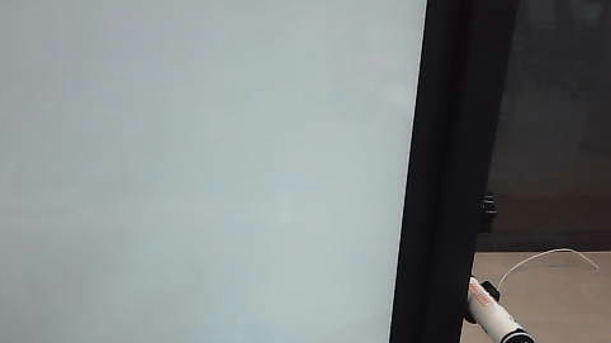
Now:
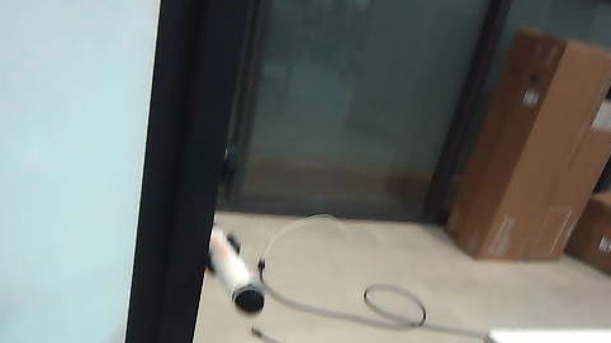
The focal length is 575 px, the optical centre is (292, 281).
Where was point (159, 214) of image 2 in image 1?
[416, 264]
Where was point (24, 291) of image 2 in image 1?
[300, 339]
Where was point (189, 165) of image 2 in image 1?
[446, 216]
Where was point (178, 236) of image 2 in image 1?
[435, 284]
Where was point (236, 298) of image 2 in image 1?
out of view
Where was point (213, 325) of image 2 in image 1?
out of view
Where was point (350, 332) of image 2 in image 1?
out of view
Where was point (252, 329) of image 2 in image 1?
out of view
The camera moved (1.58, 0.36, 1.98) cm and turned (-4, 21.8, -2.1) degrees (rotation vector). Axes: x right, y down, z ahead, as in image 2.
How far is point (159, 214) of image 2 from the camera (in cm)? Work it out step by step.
In image 1: (416, 264)
Lens distortion: small
Corrected for the turn = (416, 264) rotated by (4, -21.8, 2.1) degrees = (196, 224)
Shift in x = 196 - 159 = 37 px
Pixels from centre = 196 - 292 = -96 px
Depth = (focal length * move right - pixels from centre * move ahead) / shift = (575 * 1.58 - (-96) * 1.98) / 37 = (908.5 - (-190.08)) / 37 = 1098.58 / 37 = 29.7 cm
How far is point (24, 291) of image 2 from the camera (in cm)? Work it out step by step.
In image 1: (300, 339)
Lens distortion: small
Corrected for the turn = (300, 339) rotated by (4, -21.8, 2.1) degrees = (70, 297)
Shift in x = 70 - 24 = 46 px
Pixels from centre = 70 - 292 = -222 px
Depth = (focal length * move right - pixels from centre * move ahead) / shift = (575 * 1.58 - (-222) * 1.98) / 46 = (908.5 - (-439.56)) / 46 = 1348.06 / 46 = 29.3 cm
